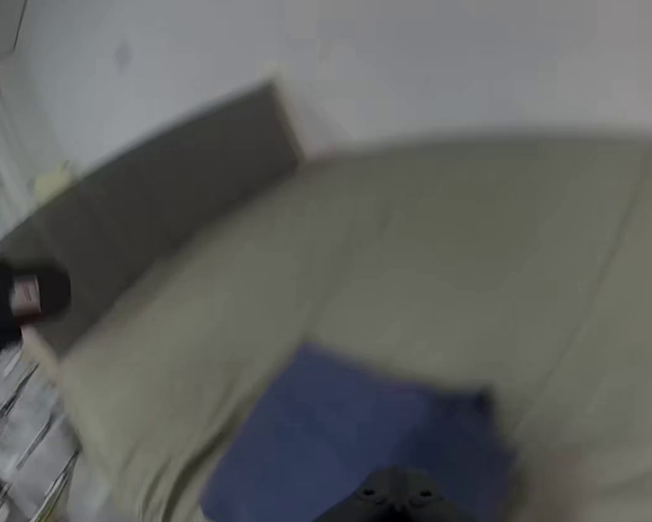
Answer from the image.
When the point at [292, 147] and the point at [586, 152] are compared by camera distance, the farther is the point at [292, 147].
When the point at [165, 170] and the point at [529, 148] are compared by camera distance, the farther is the point at [165, 170].
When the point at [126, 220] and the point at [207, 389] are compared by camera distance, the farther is the point at [126, 220].
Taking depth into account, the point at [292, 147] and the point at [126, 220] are 67.8 cm apart.
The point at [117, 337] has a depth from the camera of 66.8 cm.
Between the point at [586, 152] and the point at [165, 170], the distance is 107.2 cm.
